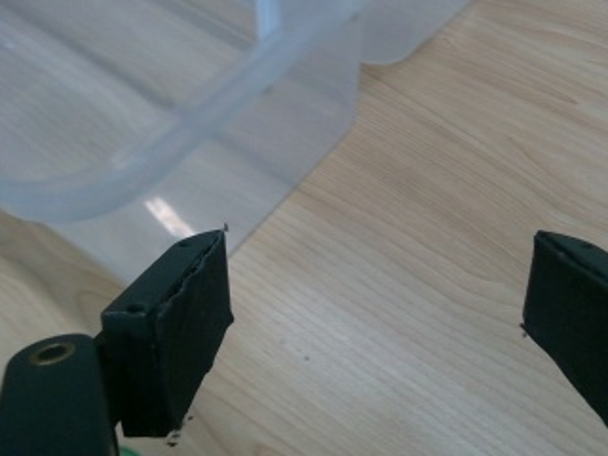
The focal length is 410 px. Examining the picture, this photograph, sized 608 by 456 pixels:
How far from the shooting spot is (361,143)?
25.7cm

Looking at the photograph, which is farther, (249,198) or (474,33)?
(474,33)

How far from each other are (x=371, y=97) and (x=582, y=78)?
0.15 meters

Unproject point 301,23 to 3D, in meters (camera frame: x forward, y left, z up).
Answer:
(0.159, 0.001, 0.079)

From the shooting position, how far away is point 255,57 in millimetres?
152

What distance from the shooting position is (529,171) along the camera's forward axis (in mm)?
241

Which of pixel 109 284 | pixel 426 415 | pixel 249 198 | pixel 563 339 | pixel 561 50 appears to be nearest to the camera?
pixel 563 339

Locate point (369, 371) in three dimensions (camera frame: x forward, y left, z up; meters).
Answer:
(0.191, -0.031, -0.067)

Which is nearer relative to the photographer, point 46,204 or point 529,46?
point 46,204

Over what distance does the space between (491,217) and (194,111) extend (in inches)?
6.68

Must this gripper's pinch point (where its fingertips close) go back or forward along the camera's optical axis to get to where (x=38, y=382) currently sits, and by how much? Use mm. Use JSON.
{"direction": "back", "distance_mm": 52}

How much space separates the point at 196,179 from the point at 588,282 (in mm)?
214

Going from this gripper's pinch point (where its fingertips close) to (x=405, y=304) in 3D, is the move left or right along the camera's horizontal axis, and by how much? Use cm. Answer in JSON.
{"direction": "right", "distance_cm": 3.2}

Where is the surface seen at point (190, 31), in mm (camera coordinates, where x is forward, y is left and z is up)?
(313, 83, 146)

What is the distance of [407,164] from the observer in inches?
9.73

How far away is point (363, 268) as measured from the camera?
216 mm

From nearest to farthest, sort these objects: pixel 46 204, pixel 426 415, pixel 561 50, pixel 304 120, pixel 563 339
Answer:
1. pixel 563 339
2. pixel 46 204
3. pixel 426 415
4. pixel 304 120
5. pixel 561 50

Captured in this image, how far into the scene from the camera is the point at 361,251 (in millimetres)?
221

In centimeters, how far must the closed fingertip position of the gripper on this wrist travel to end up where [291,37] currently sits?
9.5

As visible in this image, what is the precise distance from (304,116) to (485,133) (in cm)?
11.7

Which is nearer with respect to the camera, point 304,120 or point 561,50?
point 304,120

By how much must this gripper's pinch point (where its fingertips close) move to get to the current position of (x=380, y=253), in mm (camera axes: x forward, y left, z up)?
(108, -23, -7)

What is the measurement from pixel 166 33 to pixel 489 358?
1.002ft

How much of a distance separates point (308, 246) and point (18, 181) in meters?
0.17

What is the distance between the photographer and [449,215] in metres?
0.23

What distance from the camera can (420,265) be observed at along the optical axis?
0.21 metres

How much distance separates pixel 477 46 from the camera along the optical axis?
0.973 ft
